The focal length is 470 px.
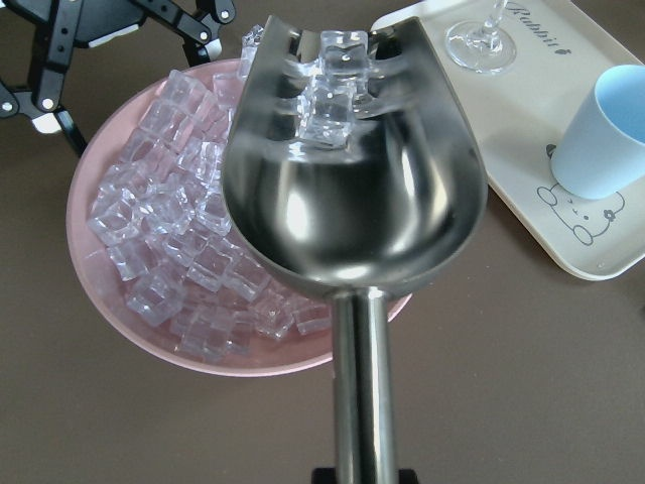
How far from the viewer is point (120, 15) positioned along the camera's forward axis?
0.260 meters

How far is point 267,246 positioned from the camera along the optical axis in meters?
0.139

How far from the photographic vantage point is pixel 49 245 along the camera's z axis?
33.2cm

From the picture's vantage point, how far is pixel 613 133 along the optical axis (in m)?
0.315

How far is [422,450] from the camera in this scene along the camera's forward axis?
0.292 meters

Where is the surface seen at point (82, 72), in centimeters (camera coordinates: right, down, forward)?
(-20.7, -14.5, 39.9)

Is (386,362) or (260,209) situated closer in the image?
(386,362)

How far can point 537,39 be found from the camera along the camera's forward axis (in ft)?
1.510

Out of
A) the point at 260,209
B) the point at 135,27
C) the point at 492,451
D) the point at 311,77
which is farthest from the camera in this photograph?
the point at 492,451

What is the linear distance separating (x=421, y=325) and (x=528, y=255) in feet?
0.345

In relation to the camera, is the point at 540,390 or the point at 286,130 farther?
the point at 540,390

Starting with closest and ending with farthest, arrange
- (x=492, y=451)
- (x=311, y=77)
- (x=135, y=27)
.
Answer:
(x=311, y=77) < (x=135, y=27) < (x=492, y=451)

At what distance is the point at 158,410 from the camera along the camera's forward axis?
0.290m

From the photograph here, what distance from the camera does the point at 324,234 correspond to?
14.1 centimetres

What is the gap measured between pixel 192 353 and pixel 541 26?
0.457m

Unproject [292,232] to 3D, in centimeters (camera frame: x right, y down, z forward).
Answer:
(-0.9, -0.2, 14.2)

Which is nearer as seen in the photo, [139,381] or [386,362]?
[386,362]

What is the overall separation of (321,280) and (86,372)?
234 millimetres

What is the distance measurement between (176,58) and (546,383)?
0.394 m

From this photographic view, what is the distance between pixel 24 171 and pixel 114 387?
185 millimetres

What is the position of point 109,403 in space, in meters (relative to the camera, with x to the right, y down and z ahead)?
(-0.133, 0.102, 0.290)

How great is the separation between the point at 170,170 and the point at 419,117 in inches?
6.83

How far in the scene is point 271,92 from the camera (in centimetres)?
16.8
